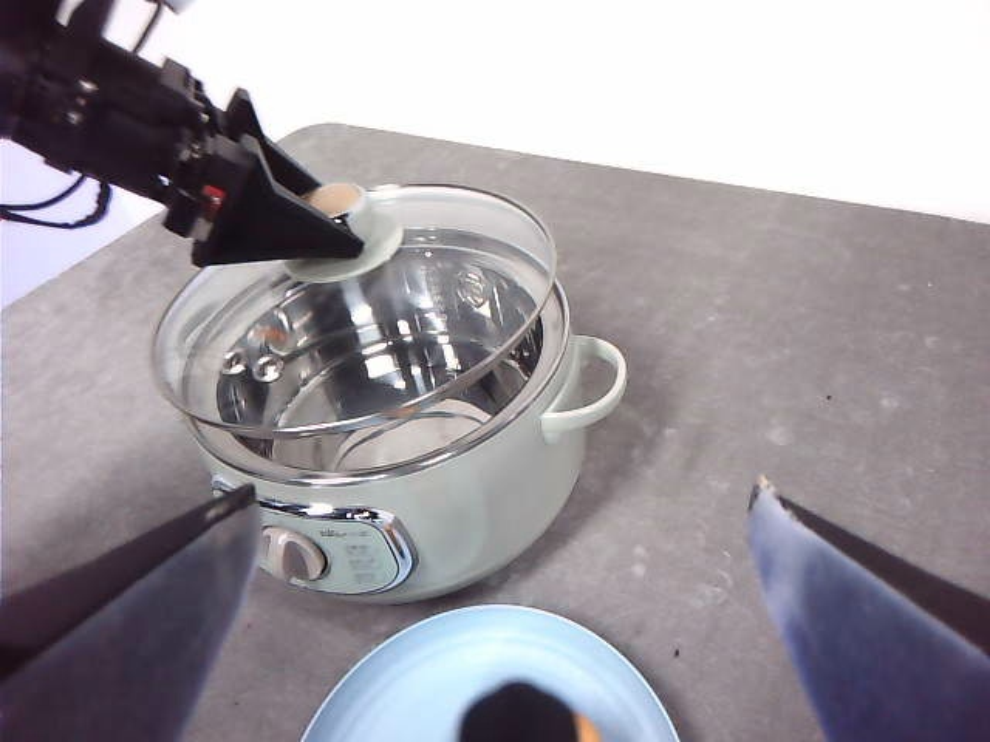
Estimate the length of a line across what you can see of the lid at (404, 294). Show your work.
Actual size ~ 24.3 cm
Edge pixels: (177, 404), (544, 228)
Apparent size = sqrt((544 - 177)**2 + (404 - 228)**2) = 407 px
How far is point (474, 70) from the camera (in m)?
0.847
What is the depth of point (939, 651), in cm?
8.3
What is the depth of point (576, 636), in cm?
39.0
